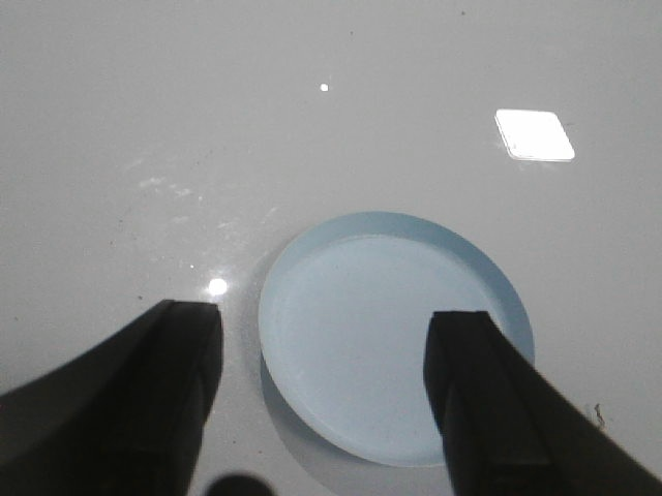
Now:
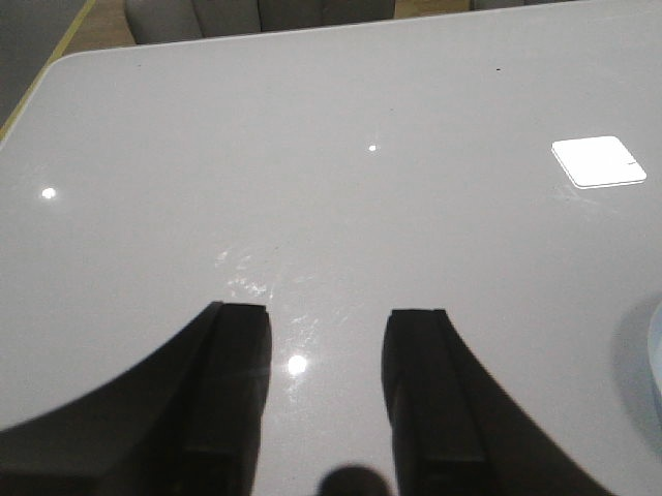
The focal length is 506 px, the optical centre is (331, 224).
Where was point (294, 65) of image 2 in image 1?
out of view
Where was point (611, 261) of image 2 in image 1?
[530, 229]
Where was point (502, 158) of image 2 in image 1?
[448, 117]
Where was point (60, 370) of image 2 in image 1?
out of view
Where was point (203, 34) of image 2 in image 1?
out of view
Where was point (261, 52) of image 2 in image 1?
out of view
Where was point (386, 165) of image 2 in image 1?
[335, 105]
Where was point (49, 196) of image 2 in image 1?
out of view
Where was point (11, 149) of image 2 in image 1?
out of view
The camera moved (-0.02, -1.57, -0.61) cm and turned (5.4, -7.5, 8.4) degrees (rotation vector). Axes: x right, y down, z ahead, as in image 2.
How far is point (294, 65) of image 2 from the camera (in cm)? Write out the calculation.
Same point in image 1: out of view, so can't triangulate
Depth ~ 70.9 cm
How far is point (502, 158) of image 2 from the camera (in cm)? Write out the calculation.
Same point in image 1: (448, 117)
Lens distortion: small
Without the rotation = (448, 117) rotated by (-5.4, 7.5, -8.4) degrees = (503, 142)
Parallax in y = 142 - 158 = -16 px
Pixels from centre = 142 - 224 = -82 px
Depth = (focal length * move down - pixels from centre * move ahead) / parallax = (506 * (-1.57) - (-82) * (-0.61)) / (-16) = (-794.42 - 50.02) / (-16) = -844.44 / (-16) = 52.8 cm
